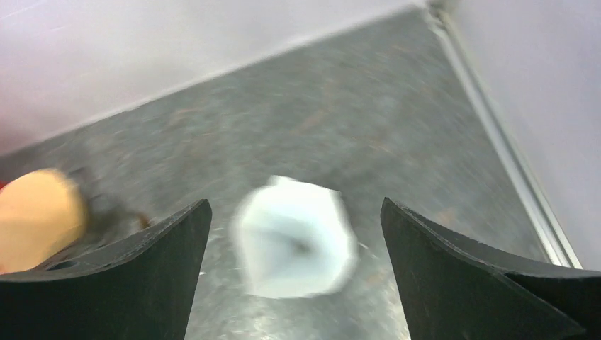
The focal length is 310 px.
> From the fingertips, how far forward (along the gripper axis) is the white filter? Answer in meters.
0.041
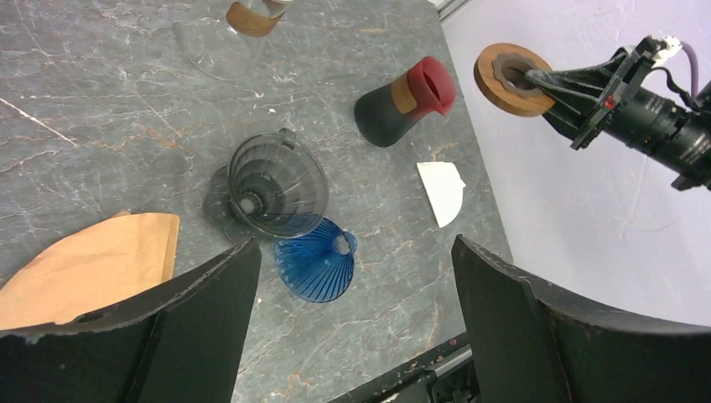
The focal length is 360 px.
> From the fingertips, how far forward (along the gripper axis) is the blue ribbed plastic cone @ 314,255? Answer in meters.
0.149
